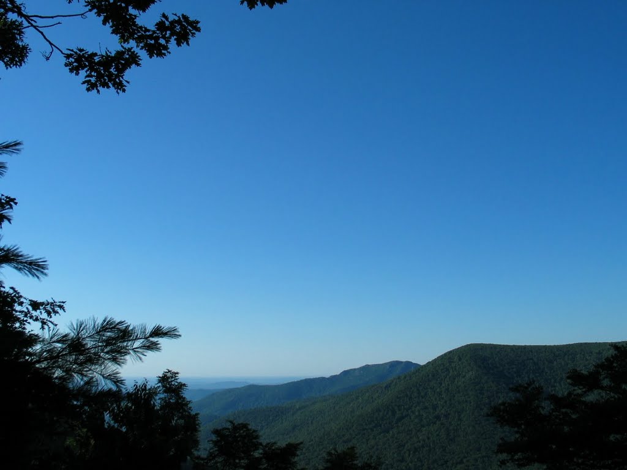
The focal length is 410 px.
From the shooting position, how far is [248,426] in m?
23.9

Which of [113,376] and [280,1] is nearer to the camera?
[113,376]

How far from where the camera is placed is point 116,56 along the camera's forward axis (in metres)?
4.18

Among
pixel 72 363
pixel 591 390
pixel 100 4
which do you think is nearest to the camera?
pixel 72 363

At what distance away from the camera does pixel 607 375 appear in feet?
62.9

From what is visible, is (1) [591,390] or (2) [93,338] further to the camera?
(1) [591,390]

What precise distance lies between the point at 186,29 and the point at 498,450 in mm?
21653

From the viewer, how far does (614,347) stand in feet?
66.7

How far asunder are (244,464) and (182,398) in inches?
370

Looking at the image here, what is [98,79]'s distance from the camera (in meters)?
4.16

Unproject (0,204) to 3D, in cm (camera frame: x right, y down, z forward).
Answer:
(-212, -21, 279)

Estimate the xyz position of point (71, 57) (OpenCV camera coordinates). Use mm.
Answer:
(-2407, -1768, 4094)

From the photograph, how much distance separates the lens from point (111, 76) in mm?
4180

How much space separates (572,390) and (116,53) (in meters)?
24.1

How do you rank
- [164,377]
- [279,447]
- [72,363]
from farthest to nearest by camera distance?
1. [279,447]
2. [164,377]
3. [72,363]

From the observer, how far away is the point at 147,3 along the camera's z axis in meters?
4.01

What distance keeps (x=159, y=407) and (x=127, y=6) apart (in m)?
11.7

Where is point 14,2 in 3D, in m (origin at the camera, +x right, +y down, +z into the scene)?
(-2.64, -2.05, 3.64)

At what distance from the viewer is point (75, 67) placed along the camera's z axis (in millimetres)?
4125

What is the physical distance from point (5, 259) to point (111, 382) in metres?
1.10

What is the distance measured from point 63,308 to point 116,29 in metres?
2.80

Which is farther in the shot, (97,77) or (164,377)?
(164,377)

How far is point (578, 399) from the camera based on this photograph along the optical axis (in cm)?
2014
